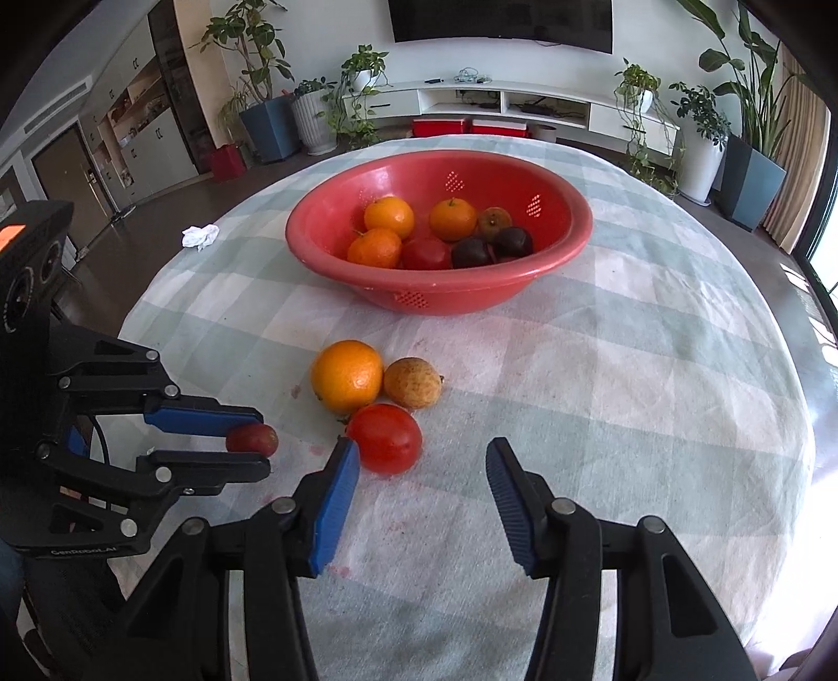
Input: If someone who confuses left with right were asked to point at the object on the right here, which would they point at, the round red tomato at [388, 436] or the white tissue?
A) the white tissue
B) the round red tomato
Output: A)
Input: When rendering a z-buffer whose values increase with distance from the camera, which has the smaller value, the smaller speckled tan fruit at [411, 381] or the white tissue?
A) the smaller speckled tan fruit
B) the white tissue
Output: A)
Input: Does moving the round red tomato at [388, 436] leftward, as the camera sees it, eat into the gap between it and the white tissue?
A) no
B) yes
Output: B)
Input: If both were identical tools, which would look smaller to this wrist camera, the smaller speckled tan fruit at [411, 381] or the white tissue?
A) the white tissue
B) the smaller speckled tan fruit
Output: A)
